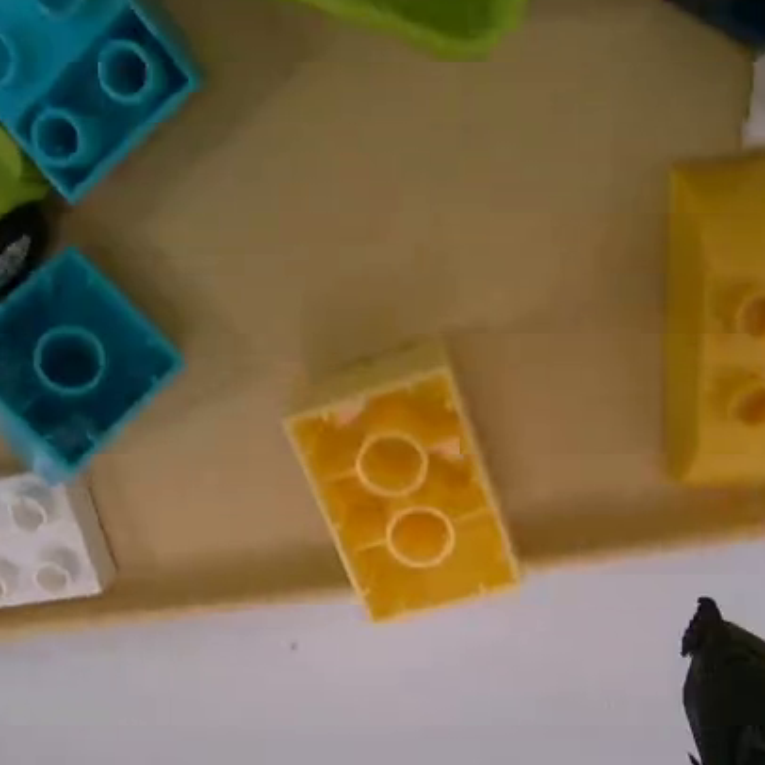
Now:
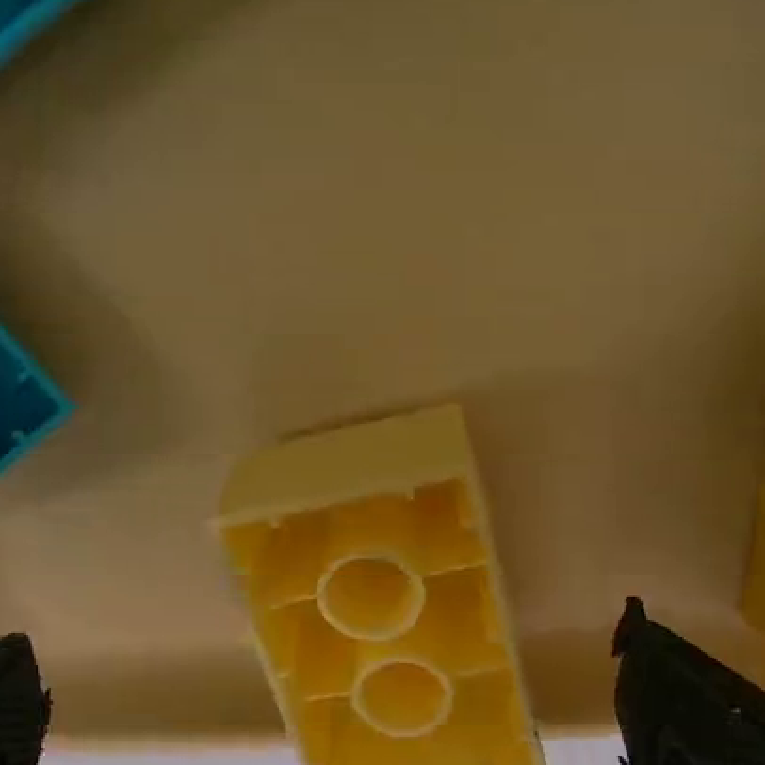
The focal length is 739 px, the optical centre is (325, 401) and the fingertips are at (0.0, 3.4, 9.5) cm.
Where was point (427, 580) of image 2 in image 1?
[428, 451]
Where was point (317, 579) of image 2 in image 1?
[356, 454]
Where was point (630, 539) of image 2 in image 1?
[574, 419]
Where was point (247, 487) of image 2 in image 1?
[305, 398]
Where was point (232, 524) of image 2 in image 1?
[298, 420]
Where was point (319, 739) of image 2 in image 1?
[366, 569]
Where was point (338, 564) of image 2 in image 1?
[369, 442]
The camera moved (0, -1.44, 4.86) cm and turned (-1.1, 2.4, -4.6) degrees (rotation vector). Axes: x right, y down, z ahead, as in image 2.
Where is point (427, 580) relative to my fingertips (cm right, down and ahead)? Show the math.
Match in image 1: (428, 451)
Lens distortion: small
Without the rotation = (428, 451) rotated by (1.1, -2.4, 4.6) degrees = (393, 443)
Disparity in y = 443 − 580 = -137 px
Pixels from centre = 443 − 401 = 42 px
Depth = (focal length × move down − pixels from centre × move ahead) / disparity = (739 × (-1.44) − 42 × 4.86) / (-137) = (-1064.16 − 204.12) / (-137) = -1268.28 / (-137) = 9.3 cm
Right of the camera = (x − centre x) × depth / focal length = (427 − 325) × 9.3 / 739 = 1.3 cm
Down from the camera = (y − centre y) × depth / focal length = (580 − 401) × 9.3 / 739 = 2.3 cm
From the fingertips = (right, down, depth) − fingertips = (1.3, 2.3, 9.3) − (0.0, 3.4, 9.5) = (1.3, -1.1, -0.2) cm
Is that point where the fingertips would close? maybe
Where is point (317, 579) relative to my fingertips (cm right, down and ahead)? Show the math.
Match in image 1: (356, 454)
Lens distortion: small
Without the rotation = (356, 454) rotated by (1.1, -2.4, 4.6) degrees = (321, 441)
Disparity in y = 441 − 579 = -138 px
Pixels from centre = 441 − 401 = 40 px
Depth = (focal length × move down − pixels from centre × move ahead) / disparity = (739 × (-1.44) − 40 × 4.86) / (-138) = (-1064.16 − 194.4) / (-138) = -1258.56 / (-138) = 9.1 cm
Right of the camera = (x − centre x) × depth / focal length = (317 − 325) × 9.1 / 739 = -0.1 cm
Down from the camera = (y − centre y) × depth / focal length = (579 − 401) × 9.1 / 739 = 2.2 cm
From the fingertips = (right, down, depth) − fingertips = (-0.1, 2.2, 9.1) − (0.0, 3.4, 9.5) = (-0.1, -1.2, -0.4) cm
Is that point where the fingertips would close? maybe
